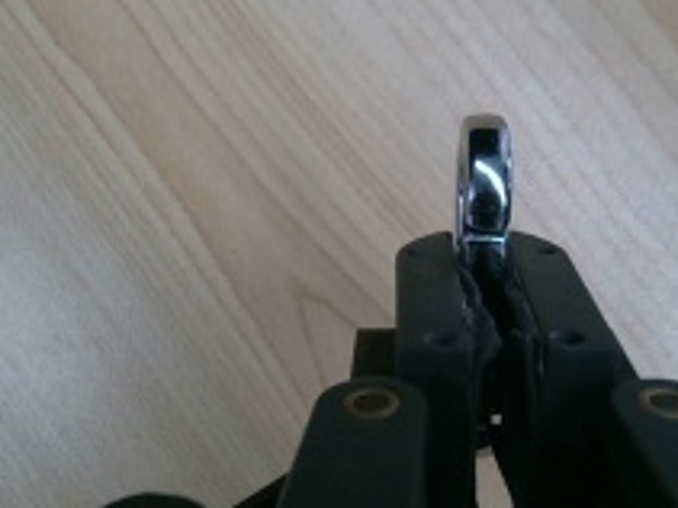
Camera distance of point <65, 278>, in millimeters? 176 mm
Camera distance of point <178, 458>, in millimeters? 169 mm
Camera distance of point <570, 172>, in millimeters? 165 mm
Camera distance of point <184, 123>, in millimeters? 176 mm
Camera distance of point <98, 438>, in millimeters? 172 mm
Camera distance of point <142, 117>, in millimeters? 177 mm
